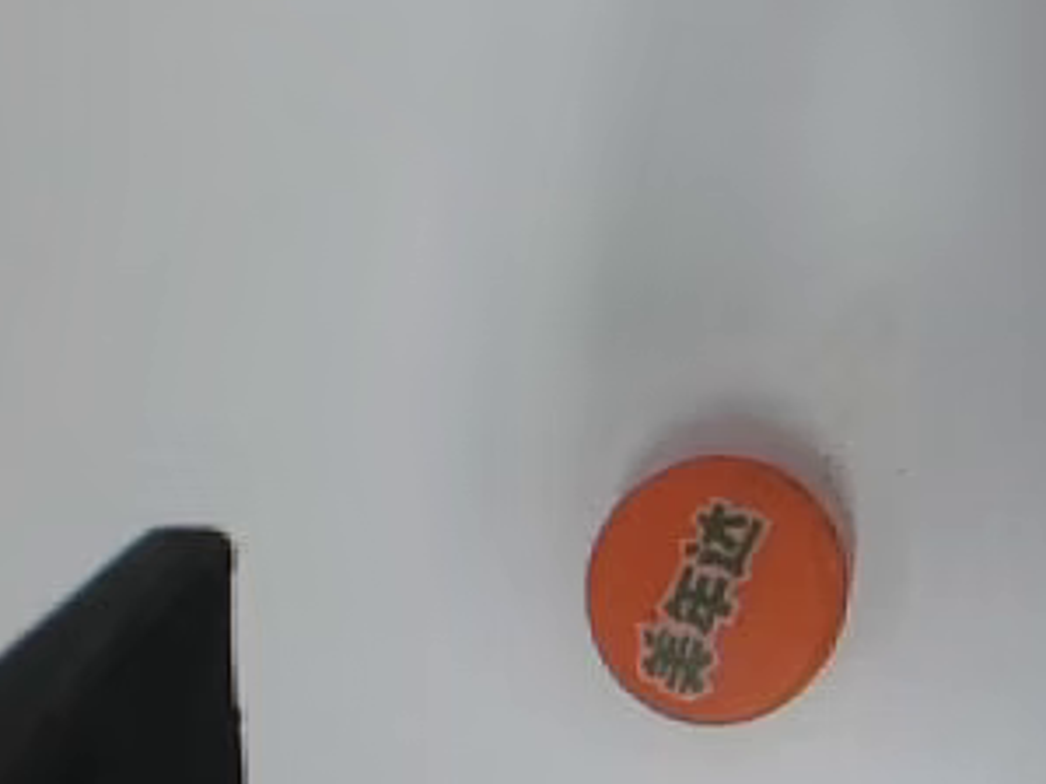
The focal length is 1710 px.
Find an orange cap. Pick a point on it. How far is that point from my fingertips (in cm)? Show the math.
Where the fingertips would meet: at (687, 653), depth ~ 12.1 cm
Orange cap: at (715, 568), depth ~ 18.9 cm
Ahead = object depth - fingertip depth = 18.9 - 12.1 = 6.8 cm
Right of the fingertips ~ 0.2 cm
Down from the fingertips ~ 0.5 cm
Straight-line distance = sqrt(ahead**2 + right**2 + down**2) = sqrt(6.8**2 + 0.2**2 + 0.5**2) = 6.8 cm
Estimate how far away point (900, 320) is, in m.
0.20
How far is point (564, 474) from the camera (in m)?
0.21
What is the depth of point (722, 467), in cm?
19.2
